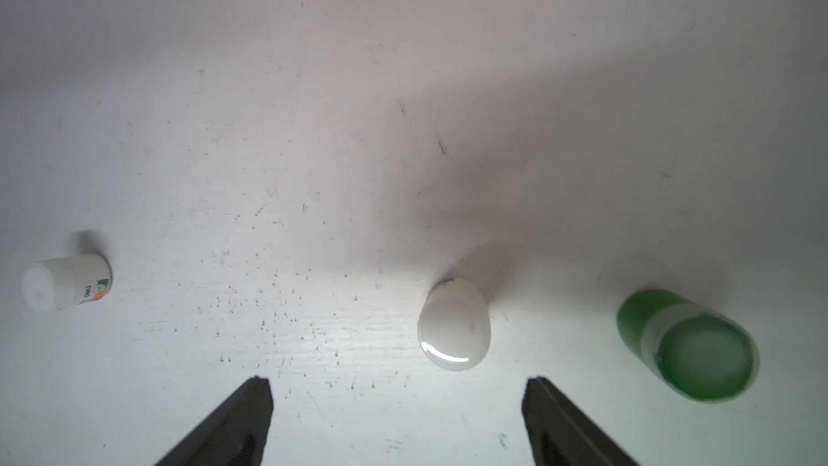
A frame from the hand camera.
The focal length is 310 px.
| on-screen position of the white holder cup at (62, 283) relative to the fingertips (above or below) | Above. |
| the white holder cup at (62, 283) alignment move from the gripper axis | 22.4 cm to the left, 3.9 cm down. |
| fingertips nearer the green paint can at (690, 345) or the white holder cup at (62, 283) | The green paint can. |
